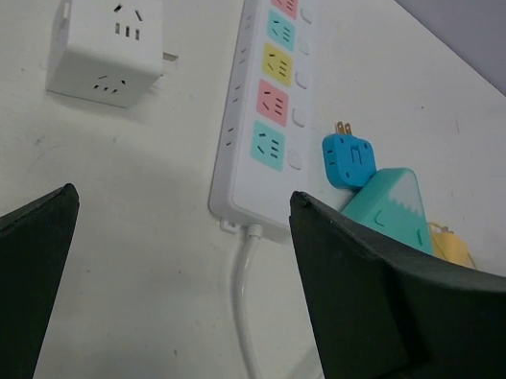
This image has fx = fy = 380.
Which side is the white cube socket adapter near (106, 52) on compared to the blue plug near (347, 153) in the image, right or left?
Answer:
Left
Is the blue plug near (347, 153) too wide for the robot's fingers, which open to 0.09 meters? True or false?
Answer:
False
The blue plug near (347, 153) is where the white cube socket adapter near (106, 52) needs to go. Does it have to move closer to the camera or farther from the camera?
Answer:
Farther
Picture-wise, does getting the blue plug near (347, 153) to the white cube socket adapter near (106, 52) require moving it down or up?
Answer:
Up
